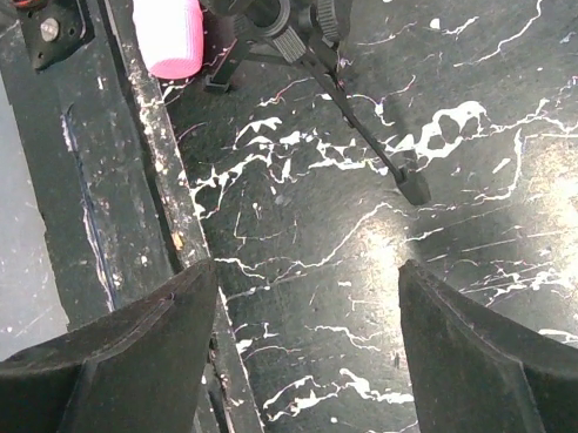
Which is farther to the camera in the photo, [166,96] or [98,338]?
[166,96]

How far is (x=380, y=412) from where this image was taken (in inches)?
10.90

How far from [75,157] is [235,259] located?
174 mm

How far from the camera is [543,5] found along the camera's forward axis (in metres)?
0.24

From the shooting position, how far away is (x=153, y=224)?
1.174 ft

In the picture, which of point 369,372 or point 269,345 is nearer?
point 369,372

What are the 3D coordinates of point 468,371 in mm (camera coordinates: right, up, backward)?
(33, -28, -82)

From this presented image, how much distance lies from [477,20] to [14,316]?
0.44 meters

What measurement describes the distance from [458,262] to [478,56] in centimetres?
11.6

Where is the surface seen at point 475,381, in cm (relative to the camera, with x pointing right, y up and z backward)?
(3.3, -2.9, -7.9)

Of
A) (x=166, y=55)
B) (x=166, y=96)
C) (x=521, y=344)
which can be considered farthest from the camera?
(x=166, y=96)

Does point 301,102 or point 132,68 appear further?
point 132,68

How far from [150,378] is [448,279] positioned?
20.5cm

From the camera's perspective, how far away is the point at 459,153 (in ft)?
0.84

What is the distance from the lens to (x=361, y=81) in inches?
11.08

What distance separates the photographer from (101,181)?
37.8 cm

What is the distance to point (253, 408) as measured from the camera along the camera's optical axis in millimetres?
318

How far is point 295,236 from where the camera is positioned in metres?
0.30

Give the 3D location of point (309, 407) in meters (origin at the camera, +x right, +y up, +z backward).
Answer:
(0.013, -0.123, -0.297)

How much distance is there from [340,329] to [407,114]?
5.42 inches

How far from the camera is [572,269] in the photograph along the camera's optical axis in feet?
0.76

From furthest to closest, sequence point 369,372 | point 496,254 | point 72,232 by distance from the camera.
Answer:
point 72,232
point 369,372
point 496,254

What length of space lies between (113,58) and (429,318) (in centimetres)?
35.6
